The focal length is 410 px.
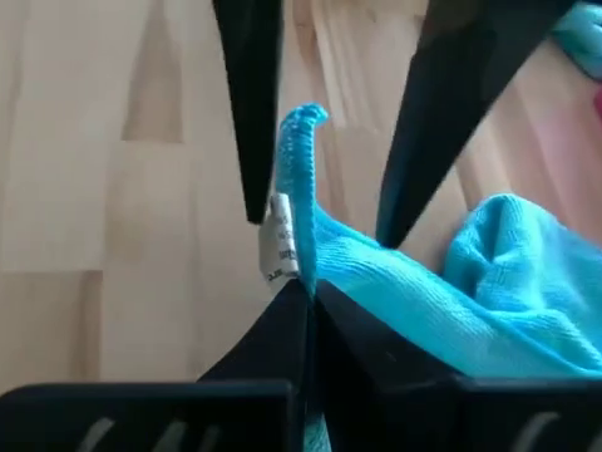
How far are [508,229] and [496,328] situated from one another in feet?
0.242

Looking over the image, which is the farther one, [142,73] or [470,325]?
[142,73]

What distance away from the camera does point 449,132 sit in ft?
0.357

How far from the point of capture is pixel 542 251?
0.813 ft

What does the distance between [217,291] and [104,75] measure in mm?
137

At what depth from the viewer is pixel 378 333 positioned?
0.075 metres

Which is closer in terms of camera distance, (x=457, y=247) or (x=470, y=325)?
(x=470, y=325)

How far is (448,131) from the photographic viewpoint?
0.356 ft

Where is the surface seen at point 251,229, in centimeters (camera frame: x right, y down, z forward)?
(-2.7, 0.2, 21.8)

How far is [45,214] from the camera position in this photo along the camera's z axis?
183 mm

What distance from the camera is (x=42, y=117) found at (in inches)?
7.81

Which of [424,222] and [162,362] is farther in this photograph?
[424,222]

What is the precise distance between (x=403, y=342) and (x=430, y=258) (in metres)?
0.191

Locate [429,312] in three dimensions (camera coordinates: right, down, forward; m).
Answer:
(0.058, 0.039, 0.190)

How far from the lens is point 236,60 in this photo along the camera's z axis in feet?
0.320

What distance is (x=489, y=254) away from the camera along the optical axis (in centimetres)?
24.6

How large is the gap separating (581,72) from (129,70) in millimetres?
392
